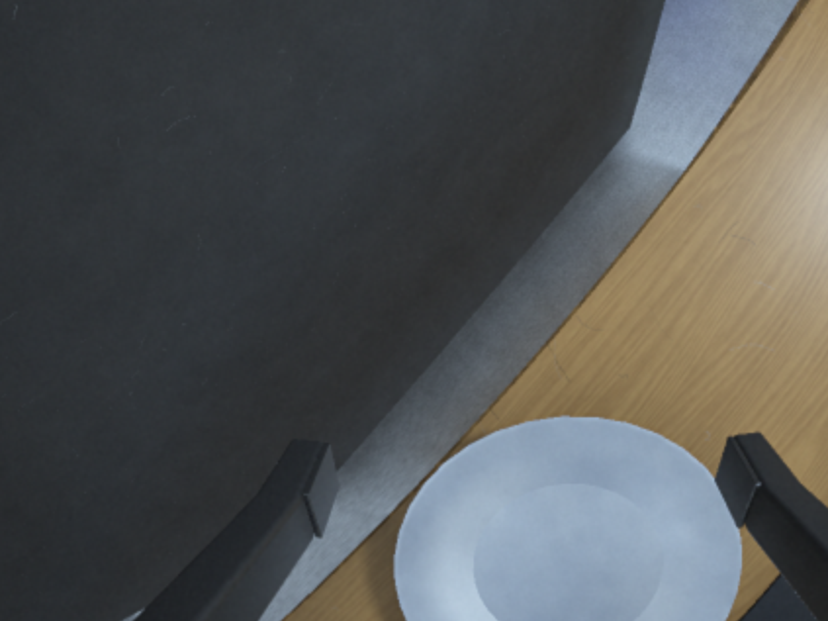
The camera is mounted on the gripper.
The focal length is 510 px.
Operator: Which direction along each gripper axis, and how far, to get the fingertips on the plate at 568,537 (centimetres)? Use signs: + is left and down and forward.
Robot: [-3.4, 13.9, 9.3]
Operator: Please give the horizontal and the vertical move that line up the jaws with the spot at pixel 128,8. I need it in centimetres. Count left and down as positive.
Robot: [14.2, -13.0]
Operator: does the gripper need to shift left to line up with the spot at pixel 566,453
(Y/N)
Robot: N
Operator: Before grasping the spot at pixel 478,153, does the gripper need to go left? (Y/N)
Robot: Y
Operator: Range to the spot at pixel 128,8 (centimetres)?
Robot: 13.9
